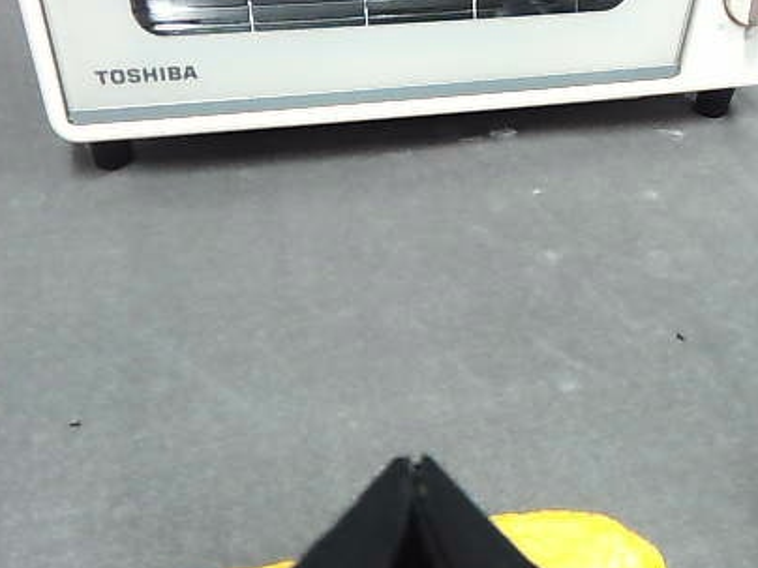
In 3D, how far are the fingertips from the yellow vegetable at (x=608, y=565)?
The Euclidean distance from the gripper fingertips to the yellow vegetable at (x=608, y=565) is 9.7 cm.
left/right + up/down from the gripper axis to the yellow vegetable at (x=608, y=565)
In the gripper frame, pointing the fingers straight at the yellow vegetable at (x=608, y=565) calls for a shift of 4.6 cm to the right and 5.6 cm down.
